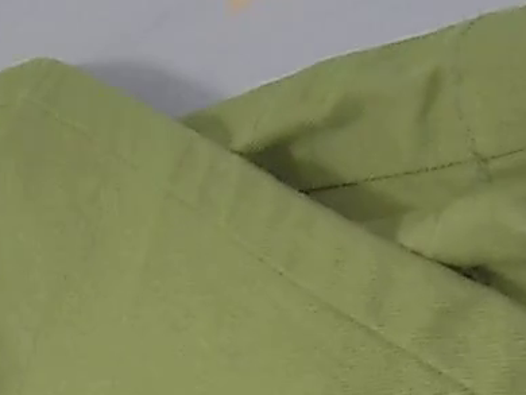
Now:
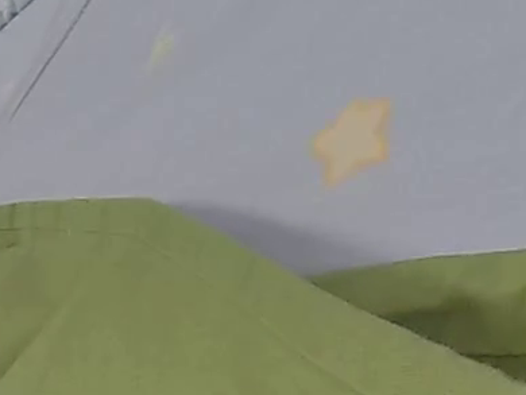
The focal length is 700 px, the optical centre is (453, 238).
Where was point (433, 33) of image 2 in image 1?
out of view
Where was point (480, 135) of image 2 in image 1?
out of view
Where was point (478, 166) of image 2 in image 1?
out of view
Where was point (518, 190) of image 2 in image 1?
out of view
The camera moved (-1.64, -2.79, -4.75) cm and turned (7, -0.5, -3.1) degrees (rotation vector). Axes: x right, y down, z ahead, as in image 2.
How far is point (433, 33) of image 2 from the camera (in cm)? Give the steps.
Match in image 1: out of view, so can't triangulate
Depth by eye ≈ 26.3 cm
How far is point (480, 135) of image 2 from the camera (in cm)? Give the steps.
Match in image 1: out of view, so can't triangulate
Depth by eye ≈ 22.4 cm
